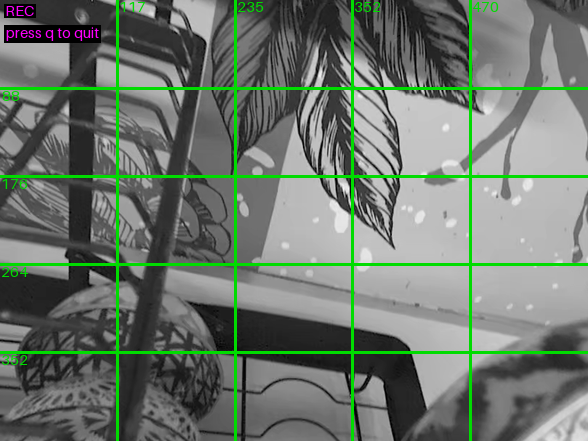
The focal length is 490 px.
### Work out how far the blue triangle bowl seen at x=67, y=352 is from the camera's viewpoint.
10.8 in

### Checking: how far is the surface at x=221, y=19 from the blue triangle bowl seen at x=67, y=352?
10.5 in

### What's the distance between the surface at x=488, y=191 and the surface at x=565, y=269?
6.5 in

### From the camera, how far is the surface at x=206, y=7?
16.3 in

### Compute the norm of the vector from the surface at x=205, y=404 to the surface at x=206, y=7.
11.1 in

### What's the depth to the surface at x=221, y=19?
16.6 in

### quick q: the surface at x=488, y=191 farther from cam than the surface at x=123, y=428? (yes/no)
yes

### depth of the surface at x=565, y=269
22.4 in

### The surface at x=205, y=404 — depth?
12.4 in

